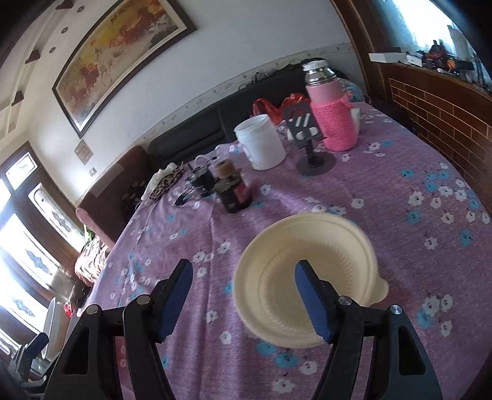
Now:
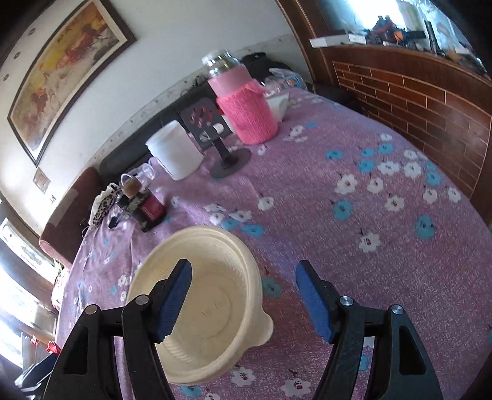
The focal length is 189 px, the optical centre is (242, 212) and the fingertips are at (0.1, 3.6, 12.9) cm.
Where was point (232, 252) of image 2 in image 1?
[348, 236]
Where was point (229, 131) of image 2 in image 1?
[321, 135]
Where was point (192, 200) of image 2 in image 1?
[288, 190]
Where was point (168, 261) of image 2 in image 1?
[276, 241]
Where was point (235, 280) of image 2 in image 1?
[339, 261]
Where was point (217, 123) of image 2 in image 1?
[313, 126]
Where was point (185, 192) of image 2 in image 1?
[275, 182]
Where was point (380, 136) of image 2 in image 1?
[440, 164]
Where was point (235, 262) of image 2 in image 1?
[343, 245]
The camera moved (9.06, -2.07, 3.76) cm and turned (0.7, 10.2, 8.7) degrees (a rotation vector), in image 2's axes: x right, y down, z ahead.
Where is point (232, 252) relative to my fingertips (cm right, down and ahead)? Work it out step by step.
Same point in image 1: (348, 236)
Lens distortion: too large to triangulate
Depth ≈ 15.9 cm
Right of the camera = (x − centre x) × depth / focal length = (232 − 242) × 15.9 / 189 = -0.8 cm
Down from the camera = (y − centre y) × depth / focal length = (252 − 212) × 15.9 / 189 = 3.4 cm
From the fingertips = (right, down, depth) − fingertips = (-0.8, 3.4, 15.9) − (0.1, 3.6, 12.9) = (-0.9, -0.2, 3.0) cm
Between the fingers? no
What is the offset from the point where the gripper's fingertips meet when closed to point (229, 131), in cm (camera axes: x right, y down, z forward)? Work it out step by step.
Same point in image 1: (321, 135)
Lens distortion: too large to triangulate
Depth ≈ 29.5 cm
Right of the camera ≈ -2.3 cm
Down from the camera ≈ -13.4 cm
From the fingertips = (right, down, depth) − fingertips = (-2.3, -13.4, 29.5) − (0.1, 3.6, 12.9) = (-2.4, -17.0, 16.6) cm
Between the fingers? no
